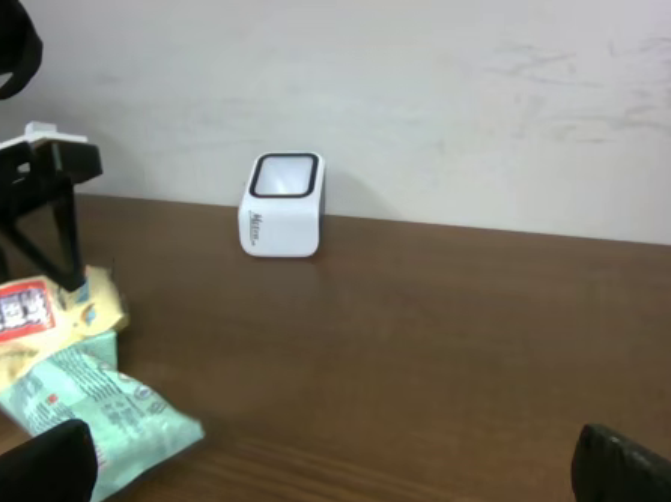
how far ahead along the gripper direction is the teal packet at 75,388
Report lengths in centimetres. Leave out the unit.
17.3
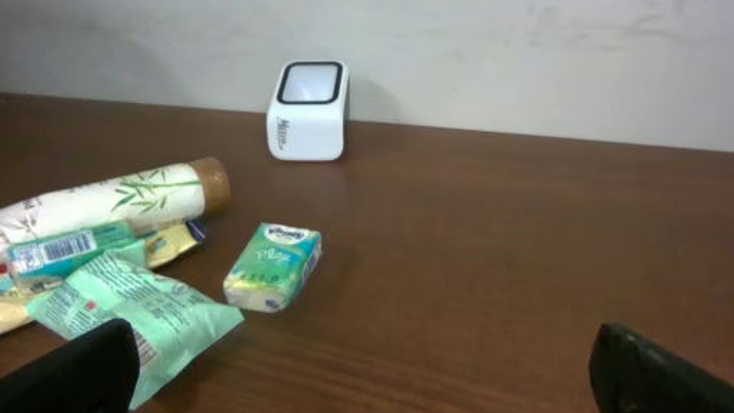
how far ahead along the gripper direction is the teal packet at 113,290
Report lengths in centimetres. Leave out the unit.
17.0
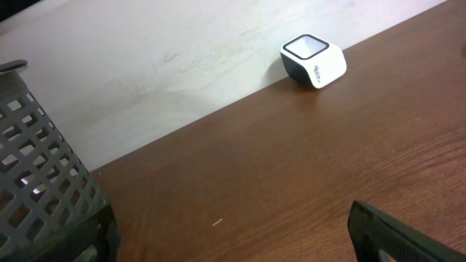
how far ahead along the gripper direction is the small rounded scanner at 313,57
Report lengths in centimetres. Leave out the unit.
42.0
